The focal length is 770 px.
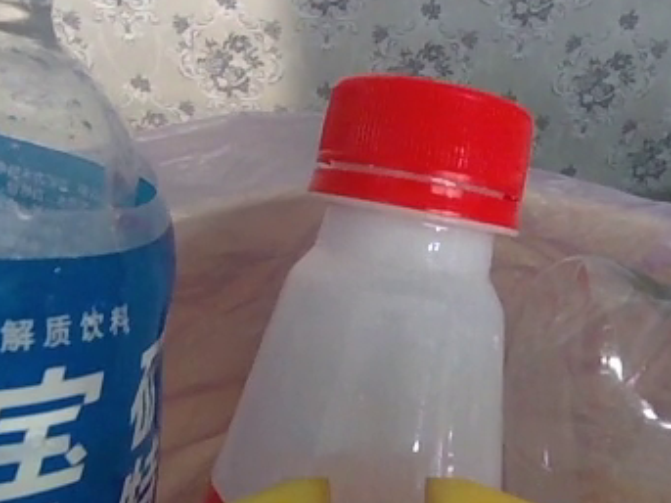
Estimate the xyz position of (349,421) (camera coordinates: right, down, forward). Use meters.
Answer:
(0.002, 0.023, 0.106)

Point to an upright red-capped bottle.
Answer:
(394,331)

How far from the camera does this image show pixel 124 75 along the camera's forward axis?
18.79 inches

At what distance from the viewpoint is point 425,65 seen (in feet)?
1.535

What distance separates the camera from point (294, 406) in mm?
109

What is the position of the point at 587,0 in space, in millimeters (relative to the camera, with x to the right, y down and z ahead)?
(144, -142, 427)

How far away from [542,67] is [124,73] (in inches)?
10.17

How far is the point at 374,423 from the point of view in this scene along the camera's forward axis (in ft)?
0.342

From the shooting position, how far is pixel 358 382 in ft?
0.347

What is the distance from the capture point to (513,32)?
0.445m

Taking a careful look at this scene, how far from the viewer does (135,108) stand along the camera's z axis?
500 mm

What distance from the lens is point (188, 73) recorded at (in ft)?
1.558
